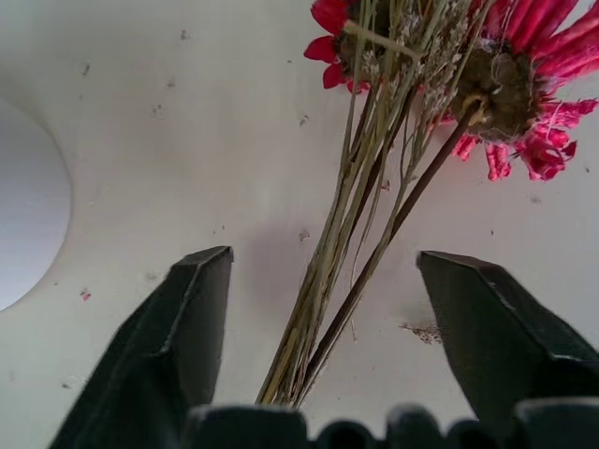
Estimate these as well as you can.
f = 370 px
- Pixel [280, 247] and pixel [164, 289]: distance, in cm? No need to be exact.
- 6 cm
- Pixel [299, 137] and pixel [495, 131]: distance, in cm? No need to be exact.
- 6 cm
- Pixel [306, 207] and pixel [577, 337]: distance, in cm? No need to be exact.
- 8 cm
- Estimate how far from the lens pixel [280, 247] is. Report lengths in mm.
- 125 mm
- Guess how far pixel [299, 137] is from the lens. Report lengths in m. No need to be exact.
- 0.13 m
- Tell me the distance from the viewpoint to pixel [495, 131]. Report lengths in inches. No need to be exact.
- 4 in
